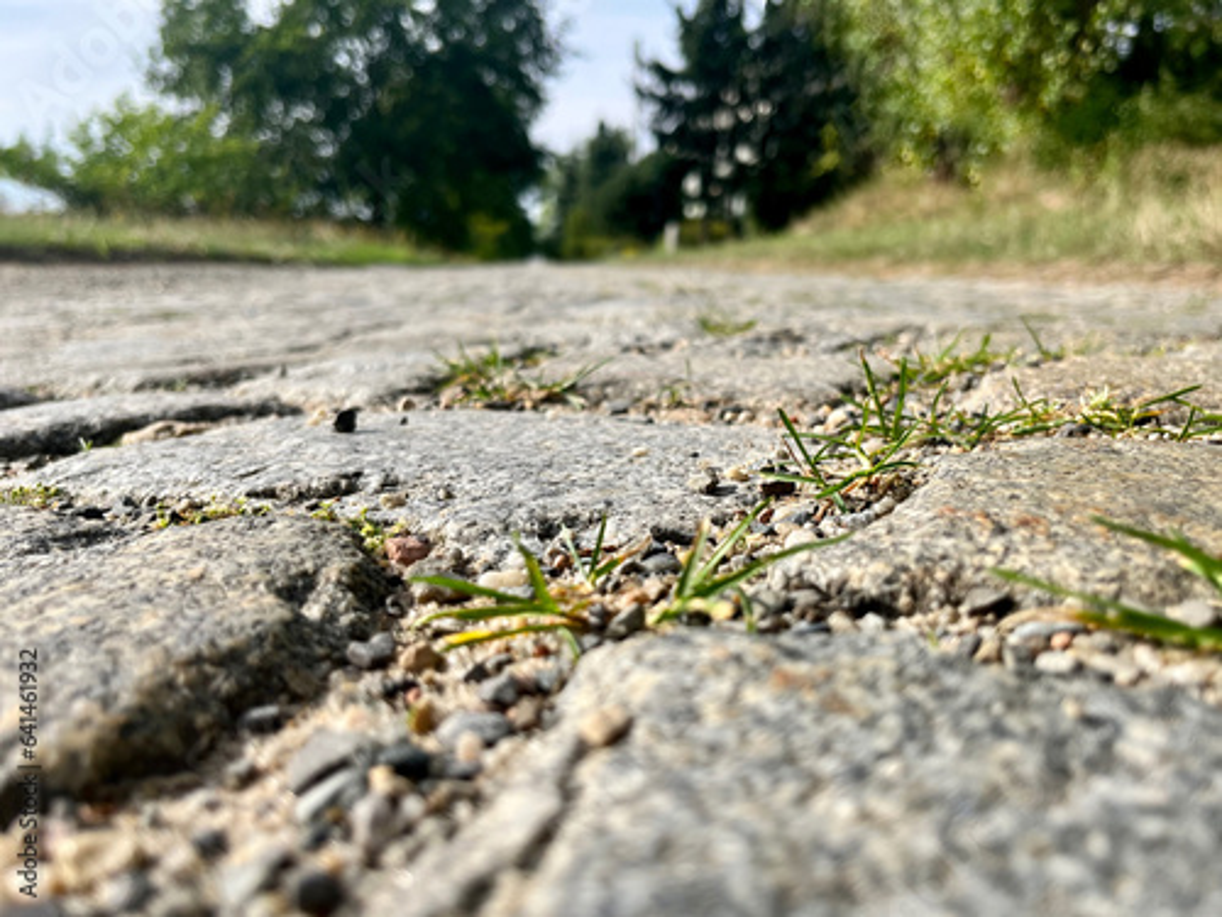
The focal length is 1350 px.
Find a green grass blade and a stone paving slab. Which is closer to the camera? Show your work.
Green grass blade: at (512, 634), depth ≈ 24.8 cm
Stone paving slab: at (438, 470), depth ≈ 35.7 cm
Compare the depths: 24.8 < 35.7
Answer: green grass blade
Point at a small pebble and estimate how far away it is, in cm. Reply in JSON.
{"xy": [475, 725], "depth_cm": 22.8}
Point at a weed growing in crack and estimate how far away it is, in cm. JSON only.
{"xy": [587, 585], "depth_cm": 27.7}
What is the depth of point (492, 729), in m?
0.227
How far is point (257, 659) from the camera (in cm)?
24.5
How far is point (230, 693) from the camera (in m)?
0.237
